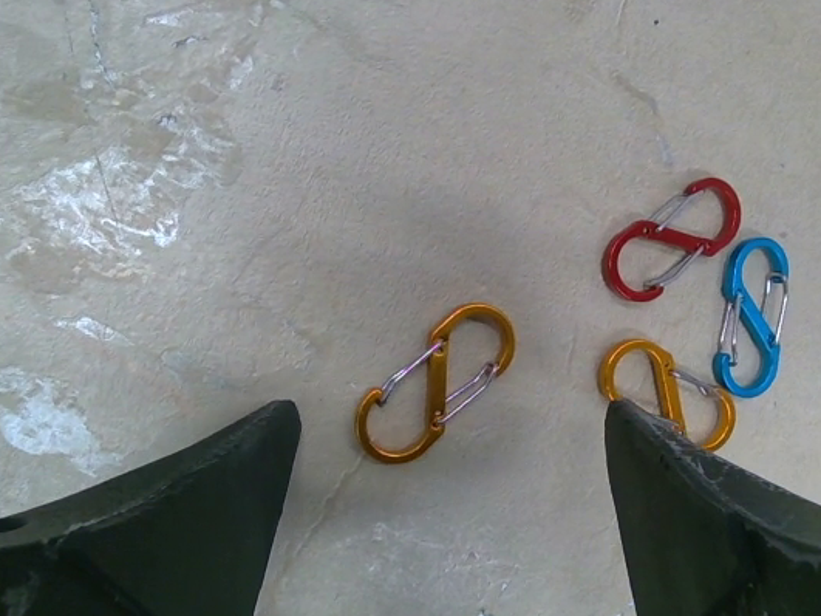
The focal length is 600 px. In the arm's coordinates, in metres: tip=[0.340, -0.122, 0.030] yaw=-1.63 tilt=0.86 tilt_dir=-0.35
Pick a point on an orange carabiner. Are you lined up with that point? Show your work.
Orange carabiner: pixel (476, 311)
Spot straight below the gripper: (433, 404)
Gap right in the picture ≈ 0.012 m
Gap up in the picture ≈ 0.025 m
Picture right, in the arm's axes = (cos(yaw), sin(yaw)) = (cos(-1.63), sin(-1.63)) = (-0.059, -0.998)
Picture up, in the arm's axes = (-sin(yaw), cos(yaw)) = (0.998, -0.059)
Move = gap right · picture right + gap up · picture up = 0.012 · (-0.059, -0.998) + 0.025 · (0.998, -0.059) = (0.024, -0.013) m
Goal = tip + move = (0.340, -0.122) + (0.024, -0.013) = (0.364, -0.135) m
Distance to move = √(0.024² + (-0.013)²) = 0.027 m
Lined up (within 0.02 m)? 0.027 ≥ 0.02, so no
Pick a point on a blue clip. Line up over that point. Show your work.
Blue clip: pixel (741, 307)
Spot straight below the gripper: (433, 404)
Gap right in the picture ≈ 0.099 m
Gap up in the picture ≈ 0.026 m
Picture right, in the arm's axes = (cos(yaw), sin(yaw)) = (cos(-1.63), sin(-1.63)) = (-0.059, -0.998)
Picture up, in the arm's axes = (-sin(yaw), cos(yaw)) = (0.998, -0.059)
Move = gap right · picture right + gap up · picture up = 0.099 · (-0.059, -0.998) + 0.026 · (0.998, -0.059) = (0.020, -0.100) m
Goal = tip + move = (0.340, -0.122) + (0.020, -0.100) = (0.360, -0.222) m
Distance to move = √(0.020² + (-0.100)²) = 0.102 m
Lined up before moving (within 0.02 m)? 0.102 ≥ 0.02, so no
